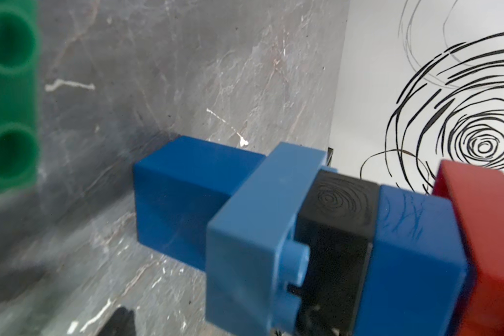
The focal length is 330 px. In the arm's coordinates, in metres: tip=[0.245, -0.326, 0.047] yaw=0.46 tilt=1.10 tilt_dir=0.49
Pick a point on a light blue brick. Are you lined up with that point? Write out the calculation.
Light blue brick: pixel (254, 244)
Going straight down, the gripper lands at: (211, 320)
Gap right in the picture ≈ 0.001 m
Gap up in the picture ≈ 0.030 m
Picture right, in the arm's axes = (cos(yaw), sin(yaw)) = (cos(0.46), sin(0.46)) = (0.896, 0.444)
Picture up, in the arm's axes = (-sin(yaw), cos(yaw)) = (-0.444, 0.896)
Move = gap right × picture right + gap up × picture up = 0.001 × (0.896, 0.444) + 0.030 × (-0.444, 0.896) = (-0.012, 0.027) m
Goal = tip + move = (0.245, -0.326) + (-0.012, 0.027) = (0.233, -0.299) m
Distance to move = √((-0.012)² + 0.027²) = 0.030 m
Lined up (within 0.02 m)? 0.030 ≥ 0.02, so no
